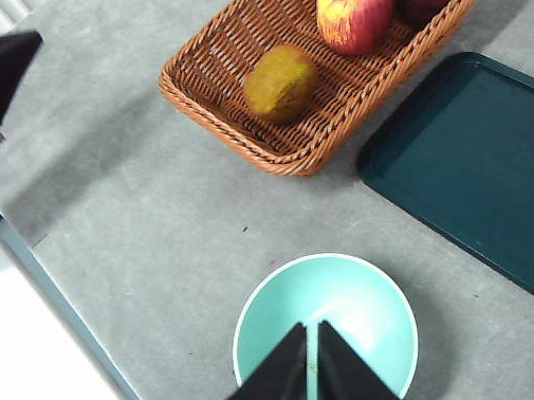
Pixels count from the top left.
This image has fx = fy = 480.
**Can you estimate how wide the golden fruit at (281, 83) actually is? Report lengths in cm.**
5.7 centimeters, roughly.

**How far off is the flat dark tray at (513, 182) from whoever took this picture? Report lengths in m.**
I'd estimate 0.378 meters.

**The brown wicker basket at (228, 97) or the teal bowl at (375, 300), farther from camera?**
the brown wicker basket

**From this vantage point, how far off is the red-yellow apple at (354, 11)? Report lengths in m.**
I'd say 0.408 meters.

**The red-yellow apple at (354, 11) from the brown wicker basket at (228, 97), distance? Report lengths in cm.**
About 15.1 centimeters, straight-line.

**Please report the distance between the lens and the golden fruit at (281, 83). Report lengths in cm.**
It's 40.8 centimeters away.

